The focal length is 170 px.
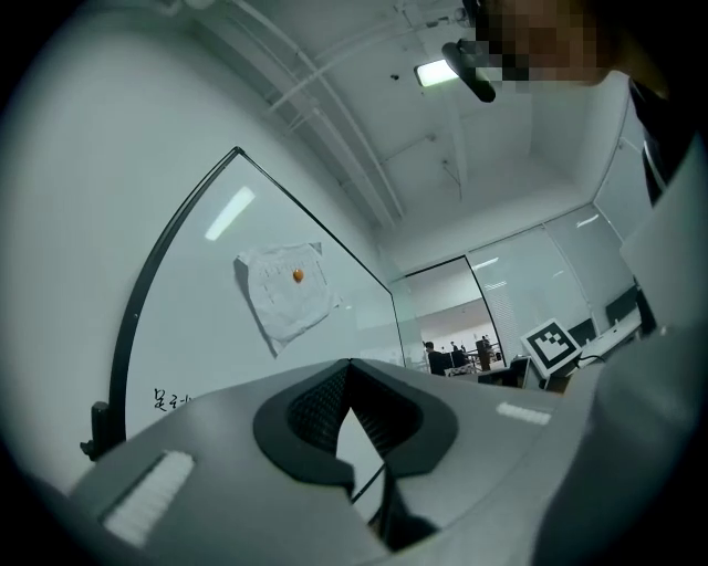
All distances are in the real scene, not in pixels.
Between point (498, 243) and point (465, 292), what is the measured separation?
791 millimetres

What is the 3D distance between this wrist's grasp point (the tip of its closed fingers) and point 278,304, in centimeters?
26.9

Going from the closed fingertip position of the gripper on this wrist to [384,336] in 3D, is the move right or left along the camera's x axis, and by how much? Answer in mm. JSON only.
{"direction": "right", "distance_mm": 153}

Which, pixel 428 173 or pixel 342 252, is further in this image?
pixel 428 173

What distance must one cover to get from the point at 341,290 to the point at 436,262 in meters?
1.999

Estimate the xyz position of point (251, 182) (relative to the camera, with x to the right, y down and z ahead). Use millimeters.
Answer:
(-249, -242, 344)

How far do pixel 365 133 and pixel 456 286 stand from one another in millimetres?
2387

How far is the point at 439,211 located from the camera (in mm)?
2383

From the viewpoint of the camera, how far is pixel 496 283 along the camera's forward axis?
1612mm

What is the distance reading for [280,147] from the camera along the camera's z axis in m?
1.103

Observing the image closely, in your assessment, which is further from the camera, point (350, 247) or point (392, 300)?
point (350, 247)

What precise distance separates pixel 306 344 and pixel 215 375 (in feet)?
0.665

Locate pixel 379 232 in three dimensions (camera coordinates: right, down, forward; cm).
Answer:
(49.7, -83.7, 284.8)

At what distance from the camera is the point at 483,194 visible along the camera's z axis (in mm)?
2053

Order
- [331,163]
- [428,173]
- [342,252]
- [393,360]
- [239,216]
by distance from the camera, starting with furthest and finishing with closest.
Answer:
[428,173] → [331,163] → [393,360] → [342,252] → [239,216]

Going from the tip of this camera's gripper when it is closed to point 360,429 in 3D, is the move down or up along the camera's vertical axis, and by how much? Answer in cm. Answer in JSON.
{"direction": "down", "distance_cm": 38.8}

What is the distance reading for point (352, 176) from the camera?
6.298ft

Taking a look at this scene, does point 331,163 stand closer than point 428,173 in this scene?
Yes

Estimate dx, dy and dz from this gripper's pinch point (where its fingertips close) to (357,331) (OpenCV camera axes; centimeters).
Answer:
(1.4, 12.9, 46.9)

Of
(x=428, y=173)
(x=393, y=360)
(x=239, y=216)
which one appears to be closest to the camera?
(x=239, y=216)

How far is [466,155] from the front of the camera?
186.7 centimetres

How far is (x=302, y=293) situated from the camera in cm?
40.1

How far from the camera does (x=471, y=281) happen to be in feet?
6.688

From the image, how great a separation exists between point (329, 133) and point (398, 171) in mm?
1180

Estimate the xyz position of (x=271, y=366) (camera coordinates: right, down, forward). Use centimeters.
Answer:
(-14.5, 15.7, 26.5)

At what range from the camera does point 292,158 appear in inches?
48.08

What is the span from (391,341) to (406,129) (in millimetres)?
2403
